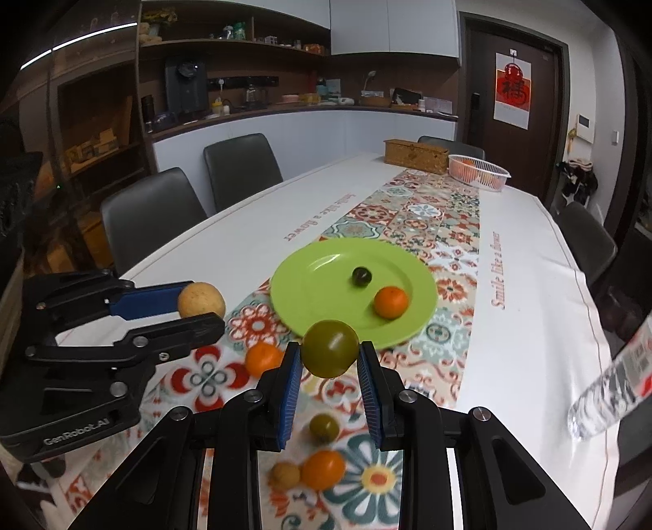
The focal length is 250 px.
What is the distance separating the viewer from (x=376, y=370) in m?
0.09

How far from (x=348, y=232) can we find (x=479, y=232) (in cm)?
29.7

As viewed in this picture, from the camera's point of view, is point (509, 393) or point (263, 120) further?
point (263, 120)

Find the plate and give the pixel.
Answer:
(314,285)

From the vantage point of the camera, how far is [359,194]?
25.29 inches

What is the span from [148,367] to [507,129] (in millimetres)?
2506

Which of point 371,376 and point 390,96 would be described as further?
point 390,96

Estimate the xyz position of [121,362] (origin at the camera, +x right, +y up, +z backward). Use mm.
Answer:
(-78, -31, -67)

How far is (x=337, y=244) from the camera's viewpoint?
1.324 ft

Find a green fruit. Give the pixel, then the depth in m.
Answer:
(330, 347), 0.111 m

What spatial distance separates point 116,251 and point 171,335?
0.84 meters

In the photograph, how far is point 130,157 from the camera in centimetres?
86.5

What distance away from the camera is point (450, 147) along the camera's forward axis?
39.70 inches

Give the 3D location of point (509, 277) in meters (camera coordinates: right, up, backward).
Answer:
(0.315, 0.006, -0.360)

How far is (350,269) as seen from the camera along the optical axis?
0.37 m

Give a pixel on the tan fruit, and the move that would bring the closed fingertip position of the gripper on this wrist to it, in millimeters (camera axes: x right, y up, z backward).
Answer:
(201, 300), offset (-68, 26, 10)

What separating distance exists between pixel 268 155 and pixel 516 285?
1.18 metres

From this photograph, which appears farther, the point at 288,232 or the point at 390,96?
the point at 390,96

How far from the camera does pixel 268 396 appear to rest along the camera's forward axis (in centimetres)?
8.0

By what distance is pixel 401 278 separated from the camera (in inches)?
13.74
